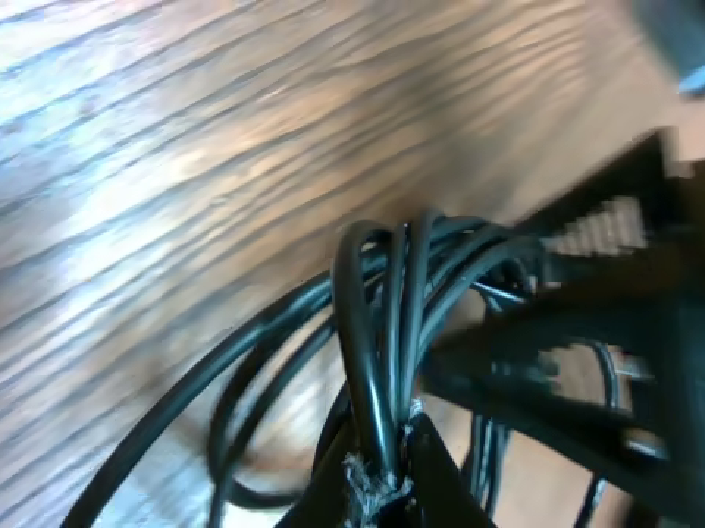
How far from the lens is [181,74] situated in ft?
0.424

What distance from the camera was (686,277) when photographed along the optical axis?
0.086m

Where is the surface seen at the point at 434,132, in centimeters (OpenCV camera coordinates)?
(3.3, -5.3, 19.0)

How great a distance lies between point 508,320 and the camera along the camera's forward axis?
0.120 metres

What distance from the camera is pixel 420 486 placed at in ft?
0.207

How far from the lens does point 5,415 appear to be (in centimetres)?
11.1

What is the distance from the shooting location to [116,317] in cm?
12.4

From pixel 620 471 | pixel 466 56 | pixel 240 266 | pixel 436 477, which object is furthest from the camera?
pixel 466 56

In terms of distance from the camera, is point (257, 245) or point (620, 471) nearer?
point (620, 471)

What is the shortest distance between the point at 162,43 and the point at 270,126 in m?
0.035

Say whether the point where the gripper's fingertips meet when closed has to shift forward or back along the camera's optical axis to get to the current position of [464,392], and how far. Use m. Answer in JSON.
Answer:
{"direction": "forward", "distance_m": 0.043}

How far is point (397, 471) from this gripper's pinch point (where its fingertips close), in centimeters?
2.1

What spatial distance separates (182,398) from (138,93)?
78mm

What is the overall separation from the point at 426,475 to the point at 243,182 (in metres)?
0.102

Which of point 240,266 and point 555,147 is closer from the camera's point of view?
point 240,266

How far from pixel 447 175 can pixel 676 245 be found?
0.360 feet

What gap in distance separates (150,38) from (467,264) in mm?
99

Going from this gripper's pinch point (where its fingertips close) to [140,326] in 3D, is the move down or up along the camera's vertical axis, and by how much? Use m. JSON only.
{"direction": "up", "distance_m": 0.018}

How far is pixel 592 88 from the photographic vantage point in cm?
27.1

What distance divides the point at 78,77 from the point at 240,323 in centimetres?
7.4

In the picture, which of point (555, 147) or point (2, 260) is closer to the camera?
point (2, 260)

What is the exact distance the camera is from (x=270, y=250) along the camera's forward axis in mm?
149

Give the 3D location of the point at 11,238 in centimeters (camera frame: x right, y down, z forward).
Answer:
(-7.4, -0.6, 11.0)

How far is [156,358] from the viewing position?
0.130 meters

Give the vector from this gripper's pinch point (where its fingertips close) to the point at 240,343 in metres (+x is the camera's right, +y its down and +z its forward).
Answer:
(-0.039, -0.012, 0.042)

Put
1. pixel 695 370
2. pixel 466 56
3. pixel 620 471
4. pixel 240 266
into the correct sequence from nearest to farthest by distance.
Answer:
pixel 695 370 < pixel 620 471 < pixel 240 266 < pixel 466 56

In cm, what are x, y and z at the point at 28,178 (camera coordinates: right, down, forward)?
(-7.1, -1.9, 11.1)
